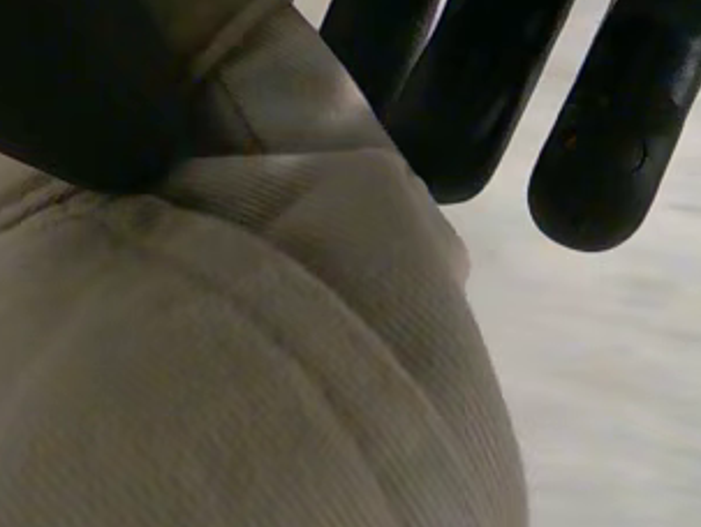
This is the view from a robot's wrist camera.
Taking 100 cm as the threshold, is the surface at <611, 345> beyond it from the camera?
no
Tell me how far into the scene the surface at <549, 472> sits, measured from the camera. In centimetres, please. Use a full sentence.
Along the camera's viewing axis, the surface at <549, 472> is 65.9 cm out.
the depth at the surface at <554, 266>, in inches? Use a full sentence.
Looking through the camera, the surface at <554, 266> is about 30.1 in away.
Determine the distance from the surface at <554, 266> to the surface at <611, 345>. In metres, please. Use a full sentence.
A straight line from the surface at <554, 266> to the surface at <611, 345> would be 0.084 m long.
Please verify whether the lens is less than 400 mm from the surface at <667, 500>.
no
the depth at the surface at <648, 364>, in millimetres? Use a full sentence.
The surface at <648, 364> appears at a camera distance of 706 mm.
